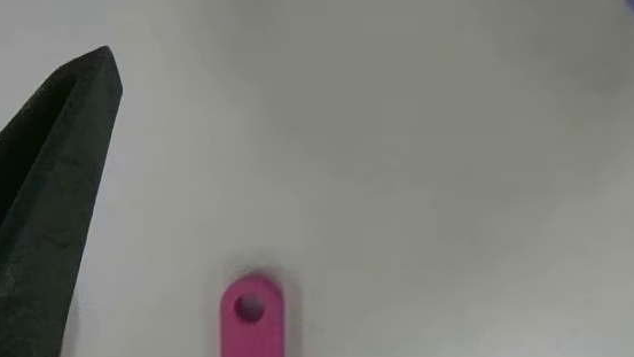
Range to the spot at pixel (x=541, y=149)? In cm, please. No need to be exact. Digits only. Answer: 21
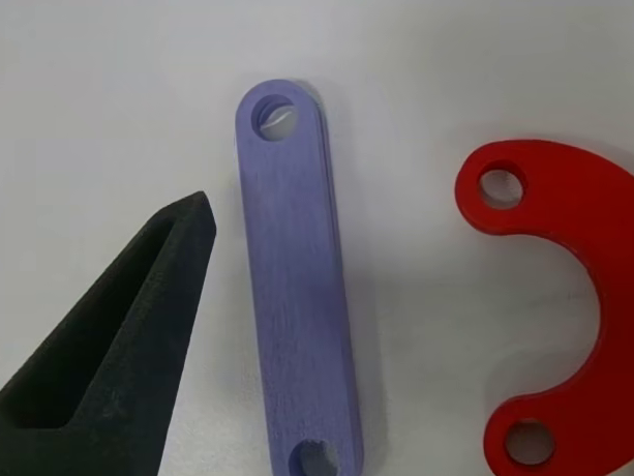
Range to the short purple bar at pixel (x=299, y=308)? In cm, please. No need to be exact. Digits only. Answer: 14
